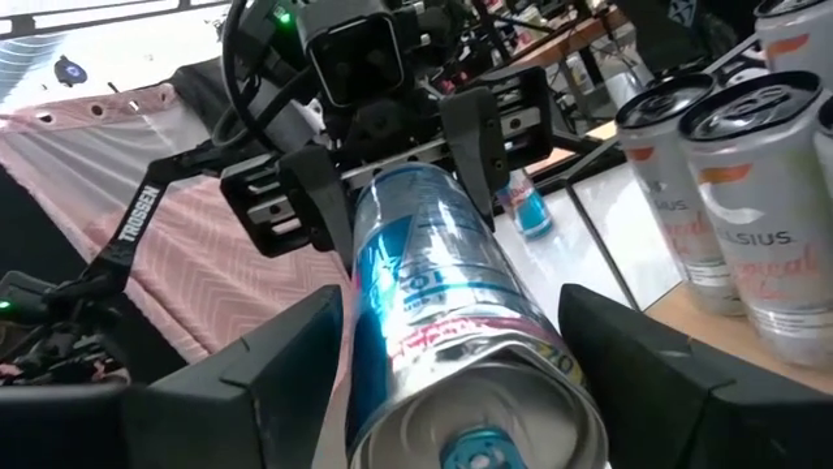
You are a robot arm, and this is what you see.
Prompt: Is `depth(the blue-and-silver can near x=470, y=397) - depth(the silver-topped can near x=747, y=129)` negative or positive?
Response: negative

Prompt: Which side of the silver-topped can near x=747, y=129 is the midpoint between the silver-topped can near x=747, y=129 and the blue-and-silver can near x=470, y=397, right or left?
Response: left

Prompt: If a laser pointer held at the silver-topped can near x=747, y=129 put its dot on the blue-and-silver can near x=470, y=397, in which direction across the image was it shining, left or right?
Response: left

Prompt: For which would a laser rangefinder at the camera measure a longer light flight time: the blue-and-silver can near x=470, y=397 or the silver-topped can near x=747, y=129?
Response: the silver-topped can

